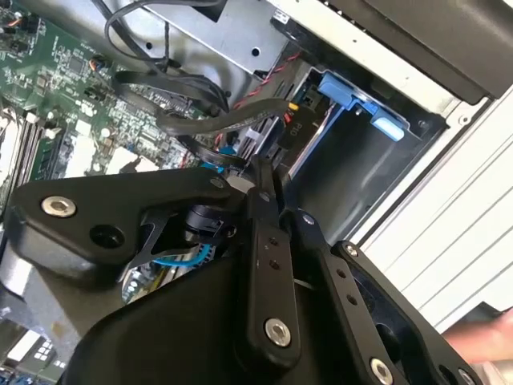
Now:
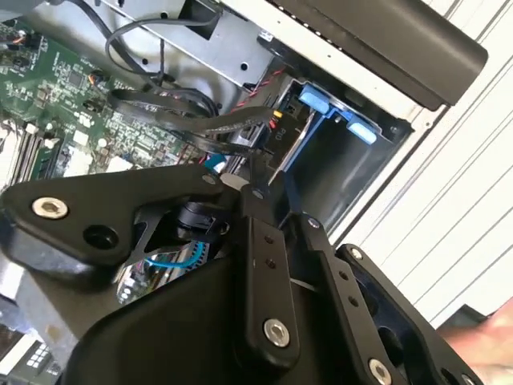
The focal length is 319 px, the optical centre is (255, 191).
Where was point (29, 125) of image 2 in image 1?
[29, 114]
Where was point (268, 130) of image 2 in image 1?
[283, 124]
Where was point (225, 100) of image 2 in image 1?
[234, 88]
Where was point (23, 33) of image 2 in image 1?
[19, 15]
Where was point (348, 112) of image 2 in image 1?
[372, 105]
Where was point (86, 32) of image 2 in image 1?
[86, 13]
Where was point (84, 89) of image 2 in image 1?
[85, 76]
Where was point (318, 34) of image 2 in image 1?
[340, 13]
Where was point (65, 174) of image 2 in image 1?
[68, 166]
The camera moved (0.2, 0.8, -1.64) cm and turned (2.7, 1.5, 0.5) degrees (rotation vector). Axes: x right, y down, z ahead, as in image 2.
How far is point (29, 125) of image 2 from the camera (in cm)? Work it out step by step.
Same point in image 1: (29, 114)
Lens distortion: small
Corrected for the turn = (29, 114) rotated by (-2.7, -1.5, -0.5) degrees = (18, 130)
Disparity in x = 18 - 29 = -11 px
Pixels from centre = 18 - 255 = -237 px
Depth = (focal length * move right - pixels from centre * move ahead) / disparity = (319 * 0.2 - (-237) * (-1.64)) / (-11) = (63.8 - 388.68) / (-11) = -324.88 / (-11) = 29.5 cm
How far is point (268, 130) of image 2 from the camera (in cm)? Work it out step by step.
Same point in image 1: (283, 124)
Lens distortion: small
Corrected for the turn = (283, 124) rotated by (-2.7, -1.5, -0.5) degrees = (274, 139)
Disparity in y = 139 - 130 = 9 px, too small to triangulate
Depth ~ 17.8 cm
